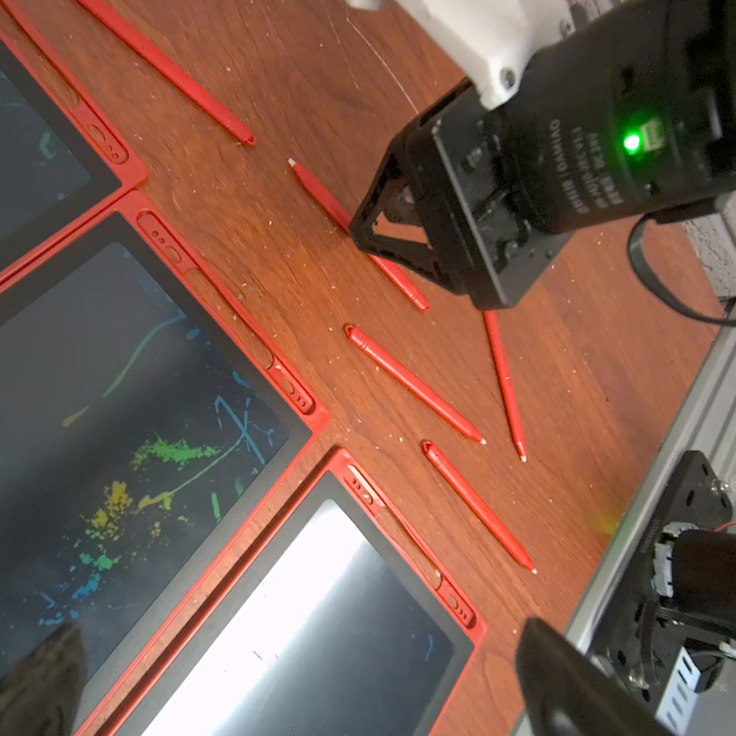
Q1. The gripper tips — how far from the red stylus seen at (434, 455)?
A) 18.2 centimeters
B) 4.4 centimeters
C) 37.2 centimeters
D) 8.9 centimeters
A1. A) 18.2 centimeters

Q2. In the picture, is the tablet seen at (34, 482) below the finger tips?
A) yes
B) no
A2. B) no

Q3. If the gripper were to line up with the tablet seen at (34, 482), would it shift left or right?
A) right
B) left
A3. B) left

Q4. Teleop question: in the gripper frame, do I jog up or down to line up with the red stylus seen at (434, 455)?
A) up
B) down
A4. B) down

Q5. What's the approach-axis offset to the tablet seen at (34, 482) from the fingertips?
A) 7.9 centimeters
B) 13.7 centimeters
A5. A) 7.9 centimeters

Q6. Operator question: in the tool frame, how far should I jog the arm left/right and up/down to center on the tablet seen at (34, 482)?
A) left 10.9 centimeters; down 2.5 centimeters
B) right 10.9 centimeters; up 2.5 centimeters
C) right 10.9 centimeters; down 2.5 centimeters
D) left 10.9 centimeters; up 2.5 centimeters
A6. A) left 10.9 centimeters; down 2.5 centimeters

